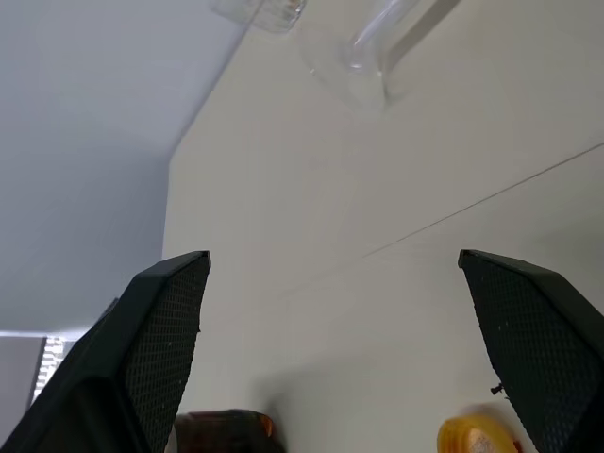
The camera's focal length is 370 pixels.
The spot at pixel (404, 37) or the spot at pixel (340, 125), farther from camera? The spot at pixel (340, 125).
Estimate the real-world distance between the spot at pixel (462, 72) and the spot at pixel (545, 293). 166 millimeters.
Tell me the distance from the camera to the spot at pixel (126, 290). 71 millimeters.
Is the spot at pixel (545, 293) in excess of 100 millimeters from the lens? Return a boolean. False
Am I right that the spot at pixel (462, 72) is closer to the camera than the spot at pixel (303, 303), or not? Return a boolean. True
